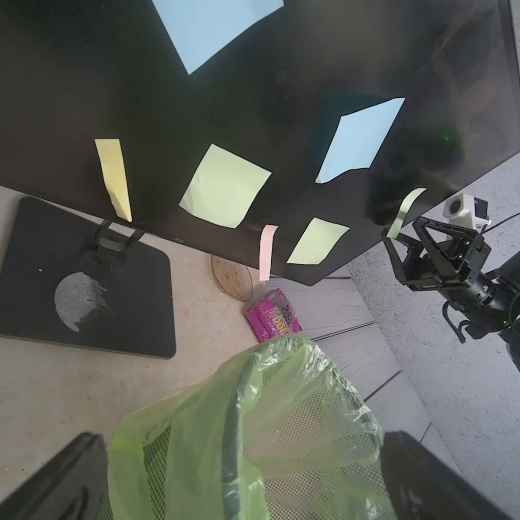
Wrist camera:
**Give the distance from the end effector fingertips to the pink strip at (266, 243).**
321 mm

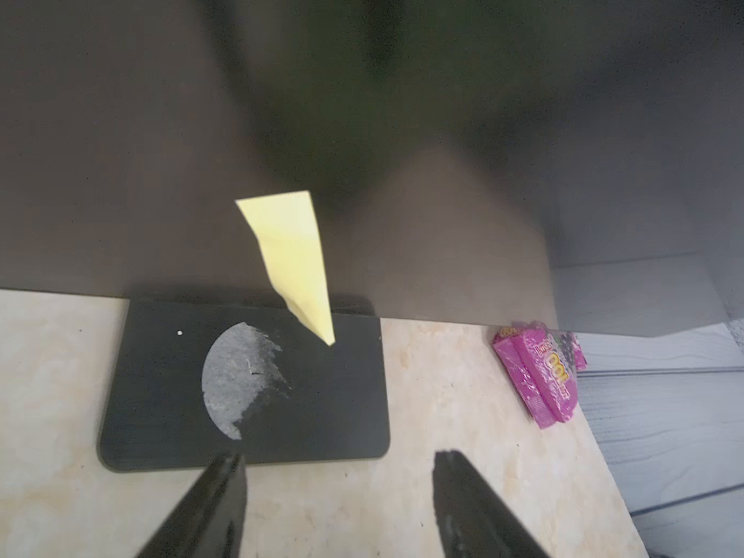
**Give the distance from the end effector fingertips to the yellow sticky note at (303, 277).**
50 mm

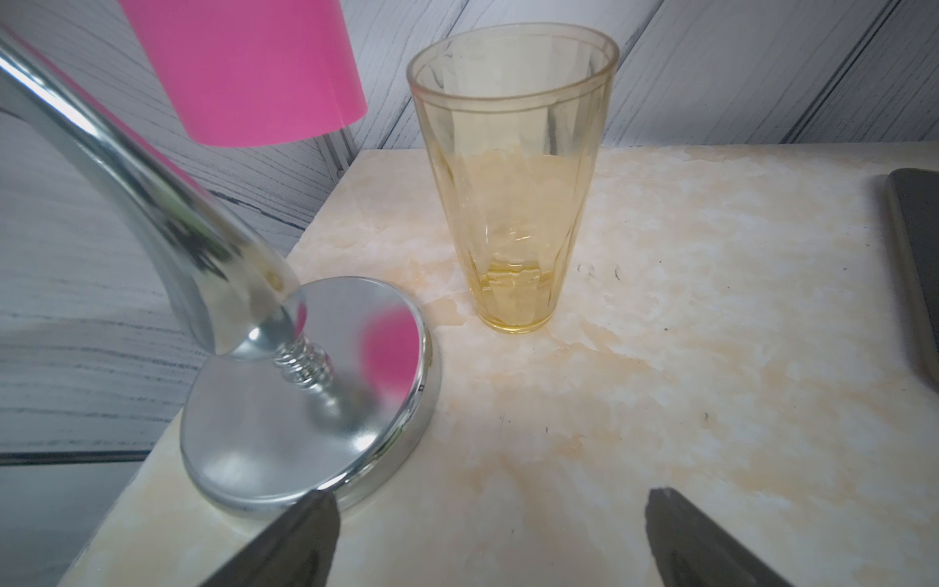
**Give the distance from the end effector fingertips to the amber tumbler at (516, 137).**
110 mm

